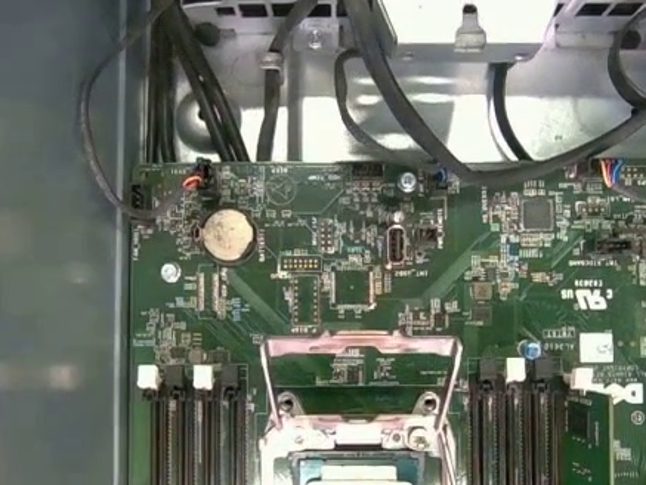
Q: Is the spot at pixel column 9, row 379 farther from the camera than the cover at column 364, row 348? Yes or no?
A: no
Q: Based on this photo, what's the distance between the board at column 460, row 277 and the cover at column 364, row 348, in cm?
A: 5
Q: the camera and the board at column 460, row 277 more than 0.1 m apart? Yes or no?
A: yes
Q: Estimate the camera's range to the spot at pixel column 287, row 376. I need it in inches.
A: 9
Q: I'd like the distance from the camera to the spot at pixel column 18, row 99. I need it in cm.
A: 16
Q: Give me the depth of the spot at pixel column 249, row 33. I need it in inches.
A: 10
